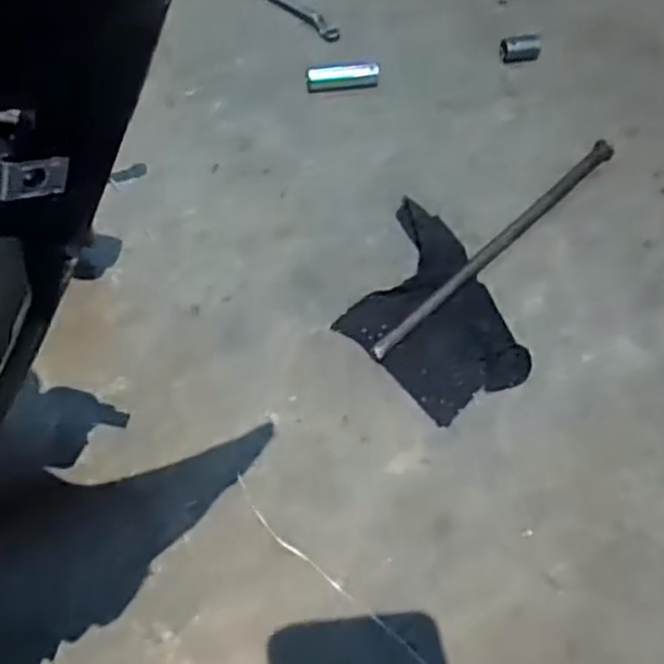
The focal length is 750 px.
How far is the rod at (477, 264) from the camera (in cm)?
70.3
